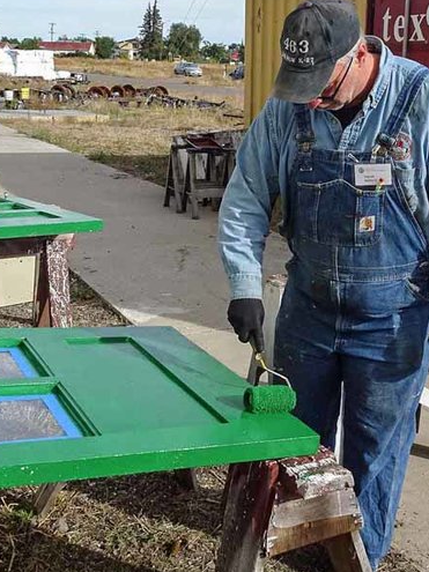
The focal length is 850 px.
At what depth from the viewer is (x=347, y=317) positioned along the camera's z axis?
252 centimetres

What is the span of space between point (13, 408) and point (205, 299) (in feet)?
13.0

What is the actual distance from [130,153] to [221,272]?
7.78 meters

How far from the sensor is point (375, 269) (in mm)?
2429

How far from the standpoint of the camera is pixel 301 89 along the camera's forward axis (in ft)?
7.35

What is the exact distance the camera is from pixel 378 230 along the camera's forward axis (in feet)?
7.87

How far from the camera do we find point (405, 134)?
234 cm

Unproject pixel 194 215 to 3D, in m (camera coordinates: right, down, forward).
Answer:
(-0.21, -0.75, 8.96)

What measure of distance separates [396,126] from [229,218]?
59 centimetres

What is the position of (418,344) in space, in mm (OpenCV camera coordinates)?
(615, 177, 2544)

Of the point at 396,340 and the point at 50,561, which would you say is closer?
the point at 396,340

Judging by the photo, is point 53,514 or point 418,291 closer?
point 418,291

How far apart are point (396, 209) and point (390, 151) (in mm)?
167

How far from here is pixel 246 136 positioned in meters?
2.60

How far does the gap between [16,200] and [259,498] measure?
3.56 meters

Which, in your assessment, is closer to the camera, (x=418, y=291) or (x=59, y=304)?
(x=418, y=291)

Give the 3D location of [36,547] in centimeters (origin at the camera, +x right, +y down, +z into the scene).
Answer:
(-63, 93, 308)

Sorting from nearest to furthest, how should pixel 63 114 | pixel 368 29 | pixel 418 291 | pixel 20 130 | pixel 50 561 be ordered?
pixel 418 291
pixel 50 561
pixel 368 29
pixel 20 130
pixel 63 114

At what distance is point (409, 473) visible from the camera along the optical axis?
3651mm

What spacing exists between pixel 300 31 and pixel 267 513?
1240 millimetres

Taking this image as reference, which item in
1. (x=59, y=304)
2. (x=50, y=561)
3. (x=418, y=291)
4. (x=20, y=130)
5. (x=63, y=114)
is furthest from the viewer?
(x=63, y=114)

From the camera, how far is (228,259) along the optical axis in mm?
2605

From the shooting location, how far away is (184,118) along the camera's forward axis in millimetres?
21842
